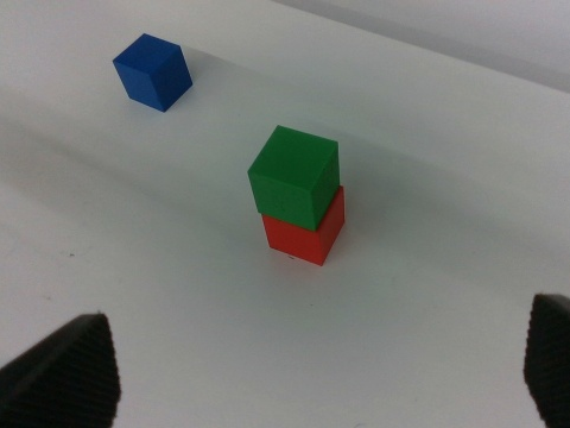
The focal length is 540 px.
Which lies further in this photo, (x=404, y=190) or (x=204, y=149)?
(x=204, y=149)

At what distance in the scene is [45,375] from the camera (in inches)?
3.70

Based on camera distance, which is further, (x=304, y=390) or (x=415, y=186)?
(x=415, y=186)

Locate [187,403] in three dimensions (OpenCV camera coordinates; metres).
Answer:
(-0.071, 0.137, 0.394)

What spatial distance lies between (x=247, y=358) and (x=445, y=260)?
177 mm

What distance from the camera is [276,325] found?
16.52 inches

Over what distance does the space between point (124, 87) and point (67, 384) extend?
513 millimetres

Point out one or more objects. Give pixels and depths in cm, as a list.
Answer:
- blue cube (154, 71): 53.6 cm
- green cube (293, 174): 37.8 cm

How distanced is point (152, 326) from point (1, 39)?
43.5cm

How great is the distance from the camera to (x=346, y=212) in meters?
0.473

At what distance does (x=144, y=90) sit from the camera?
0.558 meters

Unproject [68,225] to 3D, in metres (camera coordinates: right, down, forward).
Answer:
(-0.195, 0.010, 0.492)

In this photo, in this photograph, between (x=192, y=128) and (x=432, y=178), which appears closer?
(x=432, y=178)

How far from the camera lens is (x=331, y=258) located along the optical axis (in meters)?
0.447

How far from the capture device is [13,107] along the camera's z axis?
23.00 inches

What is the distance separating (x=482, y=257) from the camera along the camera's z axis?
434mm

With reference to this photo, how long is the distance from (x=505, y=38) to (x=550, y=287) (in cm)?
31.4

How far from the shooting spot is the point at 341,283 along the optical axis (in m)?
0.433
